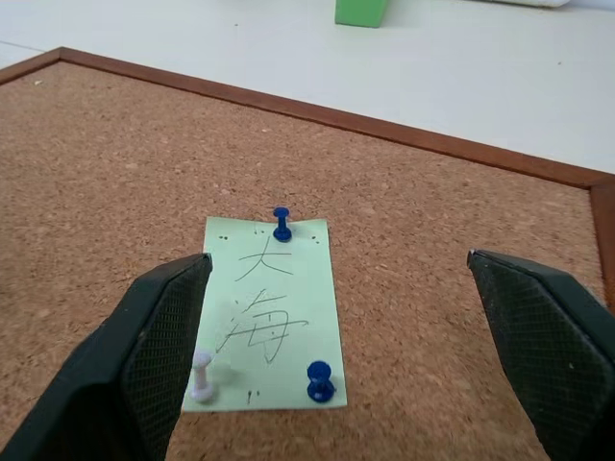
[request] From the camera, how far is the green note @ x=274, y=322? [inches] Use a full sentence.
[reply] The green note @ x=274, y=322 has a depth from the camera of 5.0 inches.
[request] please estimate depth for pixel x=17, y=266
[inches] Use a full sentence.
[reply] The z-distance from the camera to pixel x=17, y=266 is 5.5 inches.
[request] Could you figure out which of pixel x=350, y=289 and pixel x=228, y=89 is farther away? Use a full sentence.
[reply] For pixel x=350, y=289 versus pixel x=228, y=89, the deeper object is pixel x=228, y=89.
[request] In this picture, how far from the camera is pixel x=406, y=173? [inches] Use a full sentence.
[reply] Pixel x=406, y=173 has a depth from the camera of 7.5 inches.
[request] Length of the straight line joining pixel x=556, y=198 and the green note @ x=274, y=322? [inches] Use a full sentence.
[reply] Measured point to point, pixel x=556, y=198 and the green note @ x=274, y=322 are 5.9 inches apart.
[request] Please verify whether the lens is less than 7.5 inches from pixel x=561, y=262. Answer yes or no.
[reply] Yes.
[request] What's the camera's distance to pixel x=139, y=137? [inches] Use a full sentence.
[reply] The estimated depth of pixel x=139, y=137 from the camera is 8.1 inches.
